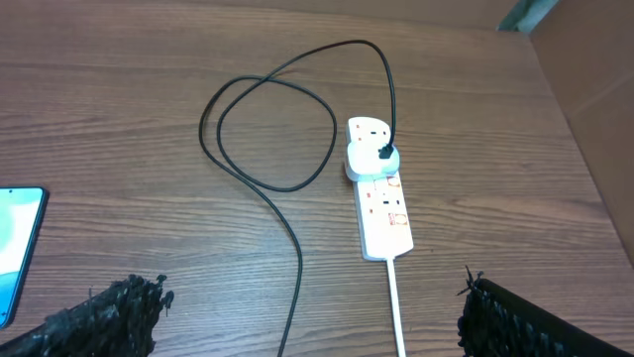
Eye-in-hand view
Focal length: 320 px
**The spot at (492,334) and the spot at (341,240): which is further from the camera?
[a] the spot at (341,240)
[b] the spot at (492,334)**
a

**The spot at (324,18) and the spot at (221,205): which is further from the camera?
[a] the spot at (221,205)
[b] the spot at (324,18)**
b

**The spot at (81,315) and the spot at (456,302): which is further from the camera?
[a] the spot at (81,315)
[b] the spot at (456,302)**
b

